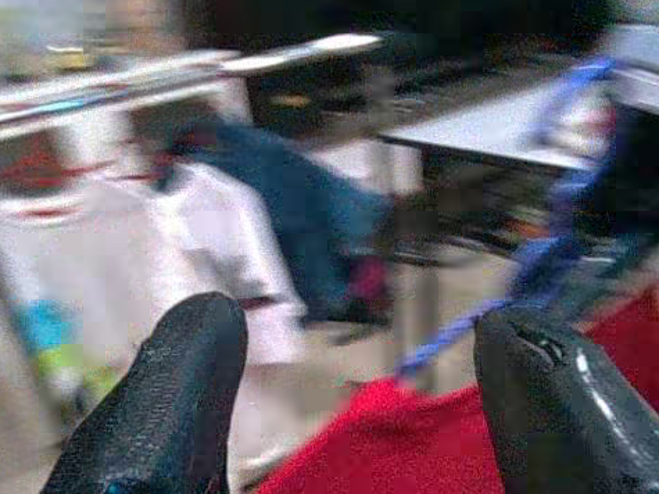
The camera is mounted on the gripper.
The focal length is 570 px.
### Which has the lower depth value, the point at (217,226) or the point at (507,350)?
the point at (507,350)

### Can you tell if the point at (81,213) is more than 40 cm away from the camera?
yes

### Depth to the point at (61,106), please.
79.5 cm

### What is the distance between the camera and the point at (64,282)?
82.1 cm

